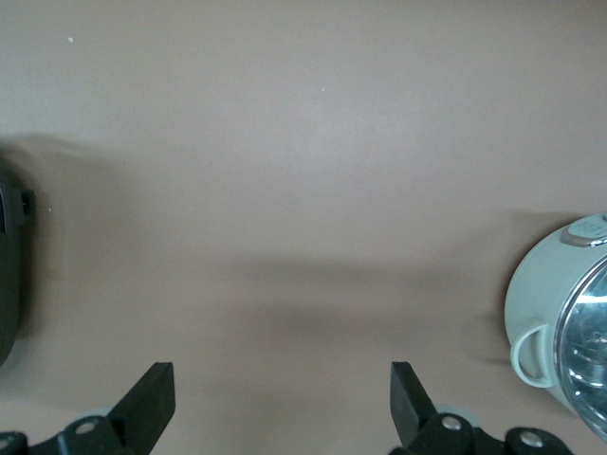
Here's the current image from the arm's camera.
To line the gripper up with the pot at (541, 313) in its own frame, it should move 10.7 inches to the right and 2.0 inches down.
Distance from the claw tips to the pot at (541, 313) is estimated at 14.5 inches.
